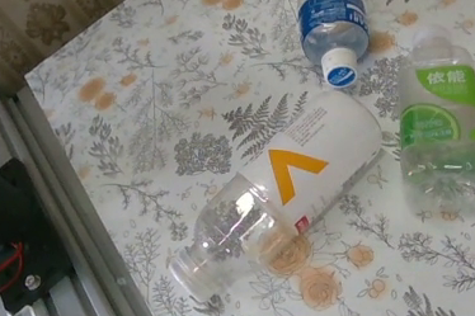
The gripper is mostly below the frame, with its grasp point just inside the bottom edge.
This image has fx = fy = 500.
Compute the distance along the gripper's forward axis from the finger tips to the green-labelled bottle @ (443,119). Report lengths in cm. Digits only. 23.7
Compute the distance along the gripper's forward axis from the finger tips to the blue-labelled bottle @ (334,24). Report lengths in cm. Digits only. 36.8
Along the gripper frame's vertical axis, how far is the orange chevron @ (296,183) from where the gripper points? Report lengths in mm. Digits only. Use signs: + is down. 118
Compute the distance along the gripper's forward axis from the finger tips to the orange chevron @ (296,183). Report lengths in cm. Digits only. 23.0
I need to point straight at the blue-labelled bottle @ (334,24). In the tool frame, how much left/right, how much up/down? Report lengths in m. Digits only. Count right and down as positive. (0.090, 0.040)
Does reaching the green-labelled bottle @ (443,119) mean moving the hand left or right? right
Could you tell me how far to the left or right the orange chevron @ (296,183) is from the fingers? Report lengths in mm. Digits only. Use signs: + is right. 43
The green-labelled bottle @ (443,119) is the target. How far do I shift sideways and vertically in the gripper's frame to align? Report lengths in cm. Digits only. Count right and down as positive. (14.4, 7.3)
